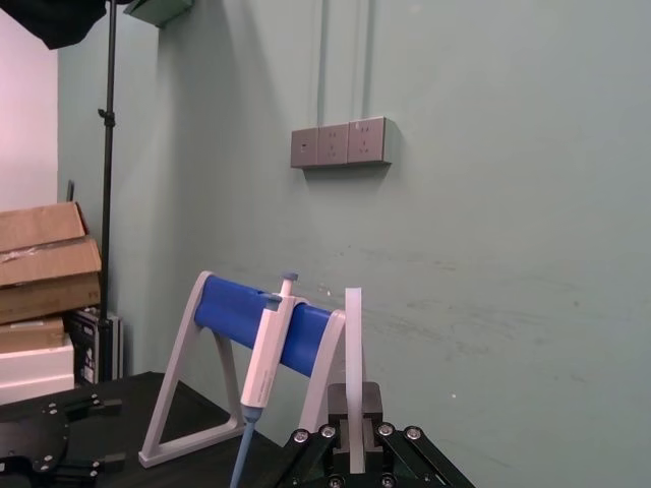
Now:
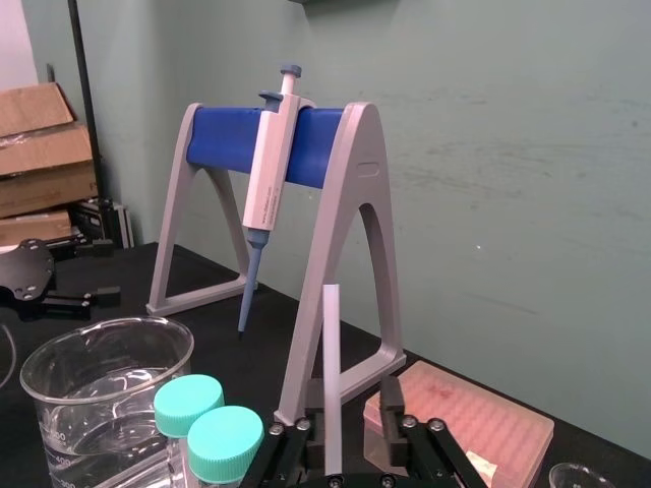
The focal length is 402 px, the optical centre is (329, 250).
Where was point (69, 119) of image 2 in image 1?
[81, 233]
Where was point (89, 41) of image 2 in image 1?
[111, 168]
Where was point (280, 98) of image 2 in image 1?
[279, 299]
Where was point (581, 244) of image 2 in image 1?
[543, 403]
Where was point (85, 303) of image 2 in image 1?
[94, 473]
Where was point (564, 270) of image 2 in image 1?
[531, 427]
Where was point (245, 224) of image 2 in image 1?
[243, 401]
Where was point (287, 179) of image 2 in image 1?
[281, 362]
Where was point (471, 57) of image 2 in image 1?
[441, 231]
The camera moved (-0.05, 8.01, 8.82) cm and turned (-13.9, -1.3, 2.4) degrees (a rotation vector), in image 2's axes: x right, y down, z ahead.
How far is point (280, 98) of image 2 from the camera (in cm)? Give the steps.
In image 1: (279, 299)
Lens distortion: small
With the camera's turn undone = (279, 299) rotated by (13.9, 1.3, -2.4) degrees = (288, 203)
Parallax in y = 203 - 98 = 105 px
Pixels from centre = 203 - 250 = -47 px
Depth = (focal length × move down - pixels from centre × move ahead) / parallax = (402 × 8.01 - (-47) × 8.82) / 105 = (3220.02 - (-414.54)) / 105 = 3634.56 / 105 = 34.6 cm
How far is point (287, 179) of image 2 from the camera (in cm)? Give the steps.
In image 1: (281, 362)
Lens distortion: small
With the camera's turn undone = (281, 362) rotated by (13.9, 1.3, -2.4) degrees = (294, 263)
Parallax in y = 263 - 179 = 84 px
Pixels from centre = 263 - 250 = 13 px
Depth = (focal length × move down - pixels from centre × move ahead) / parallax = (402 × 8.01 - 13 × 8.82) / 84 = (3220.02 - 114.66) / 84 = 3105.36 / 84 = 37.0 cm
